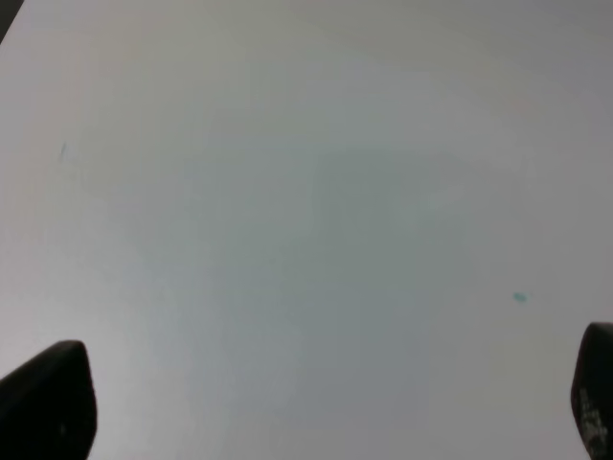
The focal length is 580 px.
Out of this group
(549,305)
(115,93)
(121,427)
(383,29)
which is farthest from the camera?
(383,29)

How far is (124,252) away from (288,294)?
0.112 m

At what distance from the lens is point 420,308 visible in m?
0.391

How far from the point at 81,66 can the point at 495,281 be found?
1.166ft

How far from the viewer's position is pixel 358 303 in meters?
0.387

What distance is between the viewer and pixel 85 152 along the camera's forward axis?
423 mm

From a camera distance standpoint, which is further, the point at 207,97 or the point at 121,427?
the point at 207,97

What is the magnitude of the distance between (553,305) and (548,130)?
161mm

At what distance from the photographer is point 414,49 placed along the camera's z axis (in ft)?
1.710

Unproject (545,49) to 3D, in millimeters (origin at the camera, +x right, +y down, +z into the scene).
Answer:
(221, -163, 541)

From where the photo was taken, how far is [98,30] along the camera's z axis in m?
0.488

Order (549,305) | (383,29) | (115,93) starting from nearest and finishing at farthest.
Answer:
(549,305), (115,93), (383,29)

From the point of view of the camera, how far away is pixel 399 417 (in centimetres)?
35.1

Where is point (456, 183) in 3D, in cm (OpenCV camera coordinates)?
(11.6, -3.3, 44.9)

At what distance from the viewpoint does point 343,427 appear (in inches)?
13.54

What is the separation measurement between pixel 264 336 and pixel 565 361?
7.72 inches

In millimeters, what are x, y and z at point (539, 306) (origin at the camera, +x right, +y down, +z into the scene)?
(160, 54, 402)

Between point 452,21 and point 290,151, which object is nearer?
point 290,151

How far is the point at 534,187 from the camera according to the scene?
0.455m

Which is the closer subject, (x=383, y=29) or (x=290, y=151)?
(x=290, y=151)

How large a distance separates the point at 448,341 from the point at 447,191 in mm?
121

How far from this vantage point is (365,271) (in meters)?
0.400
